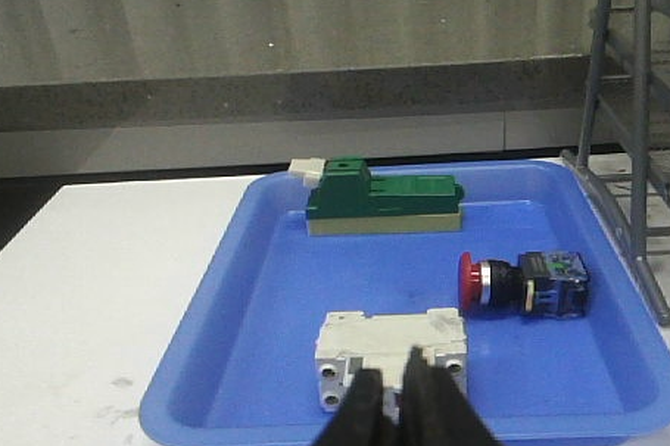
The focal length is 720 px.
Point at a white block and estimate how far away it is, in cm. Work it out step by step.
Location: (390, 354)
Edge pixels: (315, 363), (467, 344)
Apparent size = √((467 - 315)² + (363 - 344)²) = 153 px
True size ≈ 7.7 cm
Distance = focal length × true size / apparent size = 720 × 7.7 / 153 = 36.2 cm
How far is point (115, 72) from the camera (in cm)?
66.1
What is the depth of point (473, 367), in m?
0.403
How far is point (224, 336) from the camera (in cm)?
42.3
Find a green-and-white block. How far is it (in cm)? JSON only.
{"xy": [377, 199], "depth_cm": 54.1}
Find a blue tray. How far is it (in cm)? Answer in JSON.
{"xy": [286, 402], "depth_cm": 38.4}
